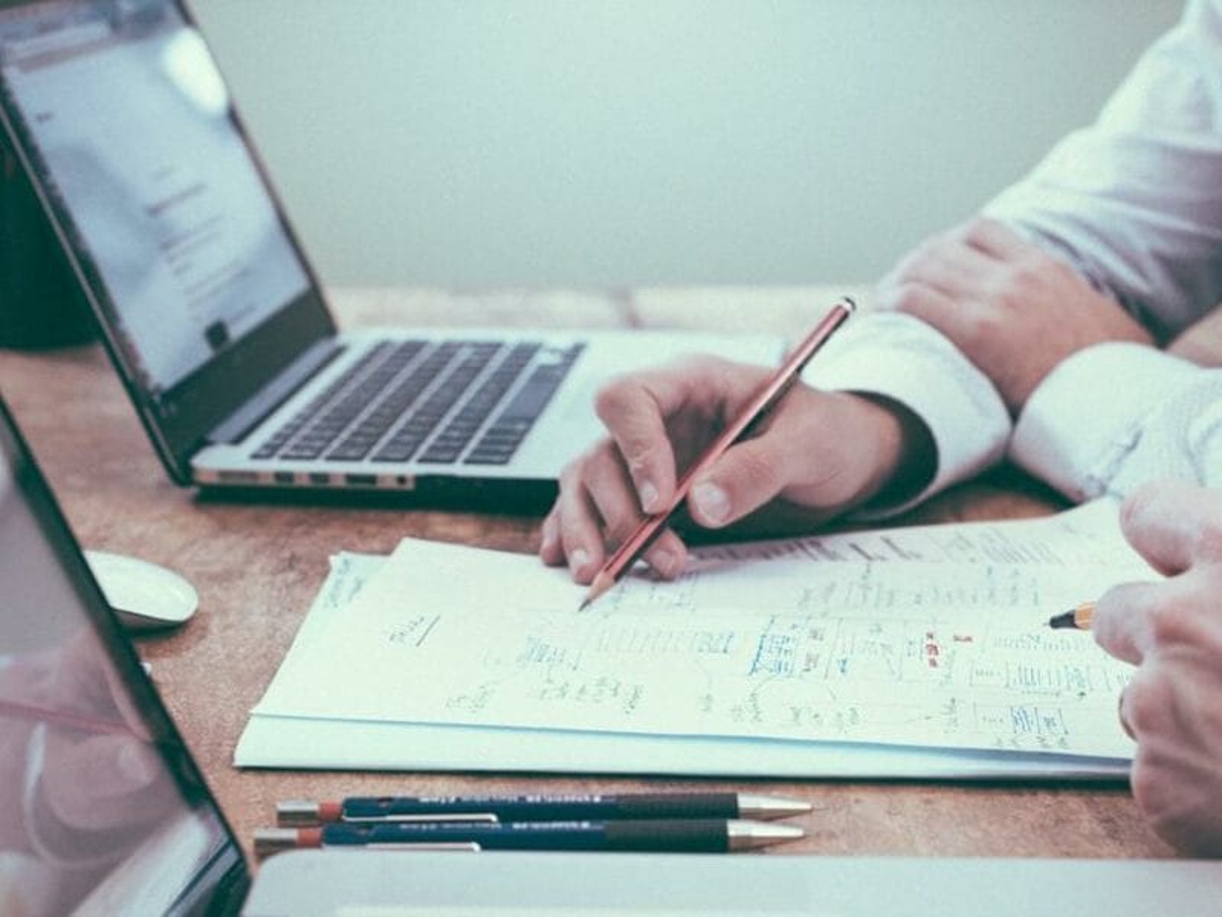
### depth of the shirt cuff seen at (921, 392)
I need it in centimetres. Roughly is fine. Don't use digits.
eighty centimetres

### How long is the pen clip seen at (426, 818) physically? I need it in centimetres. Roughly is fine. Don't use digits.
four centimetres

### Hey, how wide's the shirt cuff seen at (921, 392)? I need it in centimetres. Roughly is fine. Don't use digits.
eight centimetres

### How much distance separates the camera from the laptop keyboard? I need it in centimetres. Roughly is fine. Don't use digits.
eighty-five centimetres

### Depth estimate for the pen clip seen at (426, 818), please. I need it in centimetres. Roughly is fine. Don't use digits.
fifty-seven centimetres

